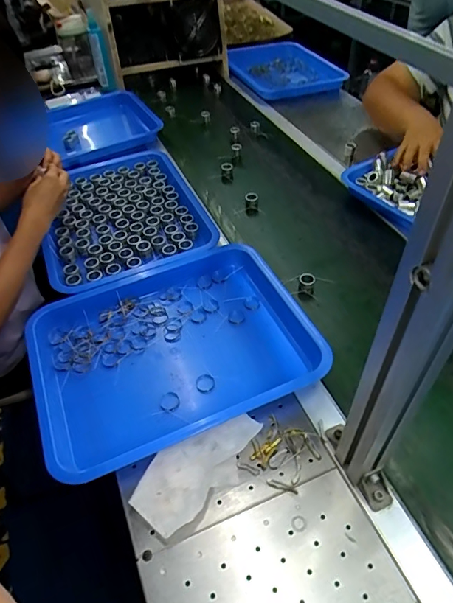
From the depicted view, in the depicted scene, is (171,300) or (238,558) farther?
(171,300)

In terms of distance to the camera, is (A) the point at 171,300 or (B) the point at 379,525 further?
(A) the point at 171,300

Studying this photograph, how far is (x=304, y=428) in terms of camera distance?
1.773ft

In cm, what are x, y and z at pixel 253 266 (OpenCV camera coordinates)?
(4.5, -5.8, 71.3)

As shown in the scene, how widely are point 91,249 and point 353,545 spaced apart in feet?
1.91

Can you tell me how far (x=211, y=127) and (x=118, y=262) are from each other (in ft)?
1.73

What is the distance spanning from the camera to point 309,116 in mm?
1132

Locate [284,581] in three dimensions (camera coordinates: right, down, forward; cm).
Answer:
(5.9, 28.3, 43.4)

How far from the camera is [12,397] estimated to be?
91.5 centimetres

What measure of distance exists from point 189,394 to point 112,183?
49.8cm

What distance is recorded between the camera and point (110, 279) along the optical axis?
68.8 centimetres

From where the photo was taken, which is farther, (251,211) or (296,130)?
(296,130)

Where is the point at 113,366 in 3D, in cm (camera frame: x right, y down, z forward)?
(-15.9, 9.1, 60.8)

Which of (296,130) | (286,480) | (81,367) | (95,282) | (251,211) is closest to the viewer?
(286,480)

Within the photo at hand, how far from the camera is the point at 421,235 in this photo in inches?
10.26

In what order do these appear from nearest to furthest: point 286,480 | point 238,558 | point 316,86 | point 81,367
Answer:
point 238,558
point 286,480
point 81,367
point 316,86

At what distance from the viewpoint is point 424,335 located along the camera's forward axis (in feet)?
0.98

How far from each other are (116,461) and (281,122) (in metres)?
0.92

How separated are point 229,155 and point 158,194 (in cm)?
22.3

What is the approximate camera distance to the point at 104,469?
1.589ft

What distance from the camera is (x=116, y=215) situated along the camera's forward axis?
2.656 feet

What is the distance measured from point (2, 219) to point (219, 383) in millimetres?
663

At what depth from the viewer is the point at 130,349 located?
0.63 m
